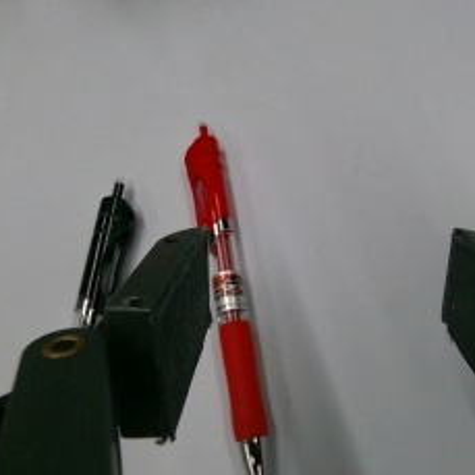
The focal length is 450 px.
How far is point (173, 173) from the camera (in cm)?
20.3
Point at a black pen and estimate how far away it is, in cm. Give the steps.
Location: (104, 252)
Opposite edges: (88, 251), (124, 259)
Size in the image = √((124 - 88)² + (259 - 251)²) = 37 px
Actual size ≈ 1.4 cm
Depth = focal length · actual size / size in the image = 450 · 1.4 / 37 = 17.0 cm
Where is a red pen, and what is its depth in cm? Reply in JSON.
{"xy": [225, 289], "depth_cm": 16.4}
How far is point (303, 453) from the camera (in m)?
0.148
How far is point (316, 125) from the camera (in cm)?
21.1
